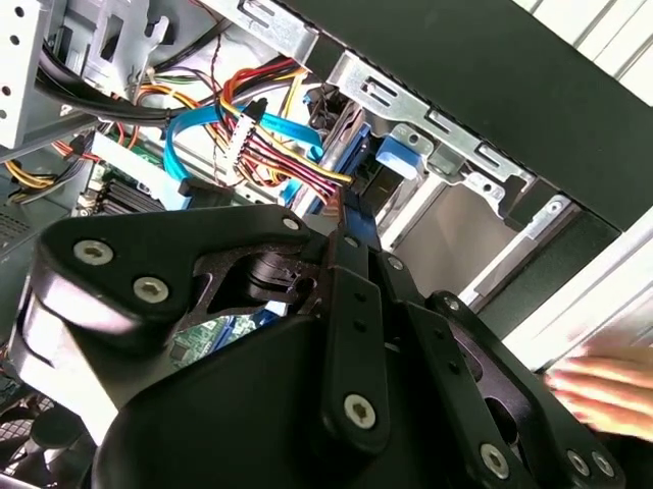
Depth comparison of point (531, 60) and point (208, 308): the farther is point (531, 60).
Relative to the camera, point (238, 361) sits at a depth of 0.072 m.
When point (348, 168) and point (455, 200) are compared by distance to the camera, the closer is point (348, 168).
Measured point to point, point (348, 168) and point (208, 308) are 0.091 m apart.
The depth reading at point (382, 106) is 0.139 m.
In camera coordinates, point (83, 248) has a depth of 0.070 m.
